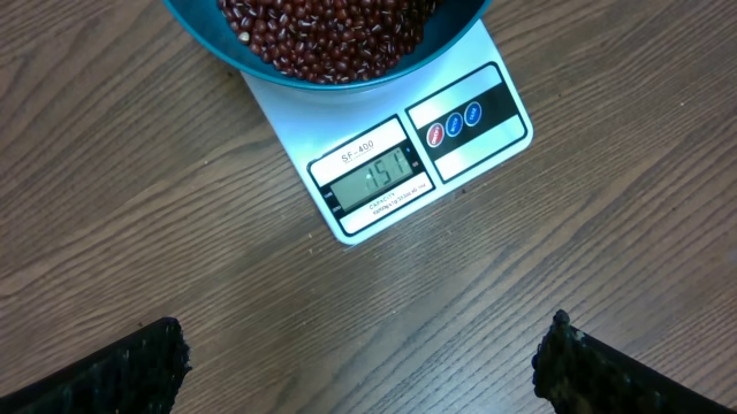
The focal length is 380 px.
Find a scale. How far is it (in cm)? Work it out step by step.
Pixel: (397, 151)
Opposite edges: (294, 162), (497, 49)
Span in the image = √((497 − 294)² + (162 − 49)²) = 232 px
Actual span ≈ 15.1 cm
Depth = focal length × actual span / span in the image = 380 × 15.1 / 232 = 24.7 cm
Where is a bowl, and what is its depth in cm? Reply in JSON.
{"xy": [335, 40], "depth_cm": 20.4}
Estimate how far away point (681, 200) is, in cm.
27.2
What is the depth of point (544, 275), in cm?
26.8
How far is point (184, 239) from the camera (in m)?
0.26
